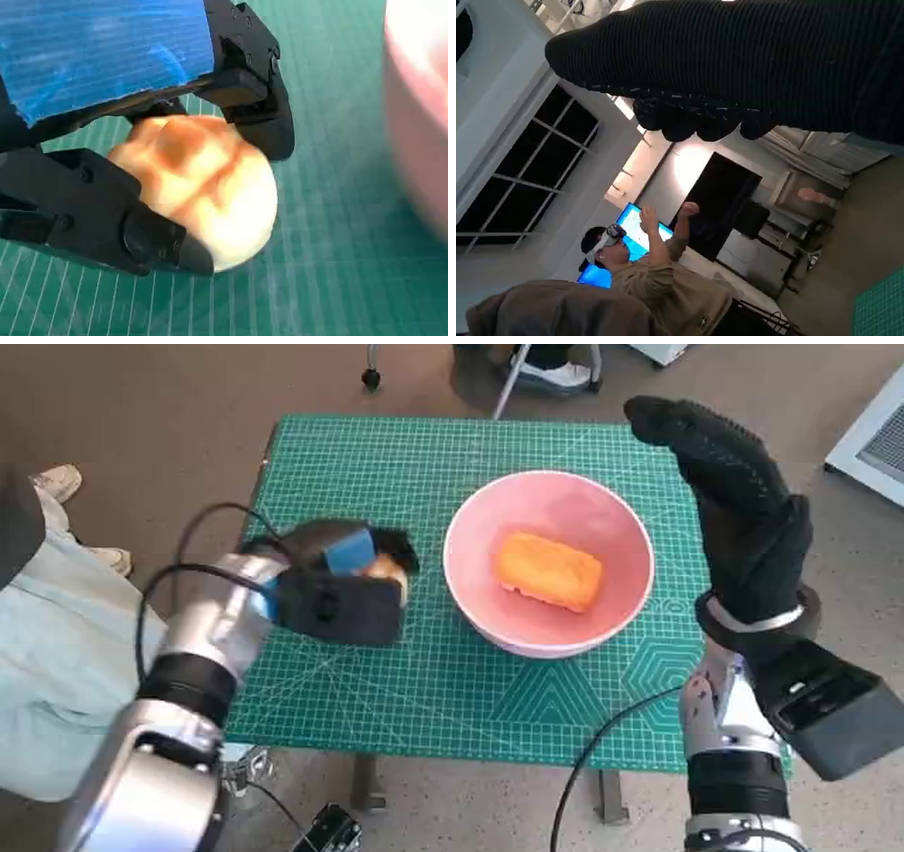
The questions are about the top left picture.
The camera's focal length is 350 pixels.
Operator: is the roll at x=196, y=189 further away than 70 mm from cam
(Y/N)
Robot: Y
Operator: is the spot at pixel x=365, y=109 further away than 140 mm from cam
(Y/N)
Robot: Y
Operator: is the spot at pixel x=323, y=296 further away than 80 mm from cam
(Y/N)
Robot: Y
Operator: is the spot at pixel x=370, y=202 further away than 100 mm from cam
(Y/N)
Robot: Y
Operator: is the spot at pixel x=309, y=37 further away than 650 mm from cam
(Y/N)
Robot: N
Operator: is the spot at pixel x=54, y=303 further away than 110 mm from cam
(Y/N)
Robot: Y
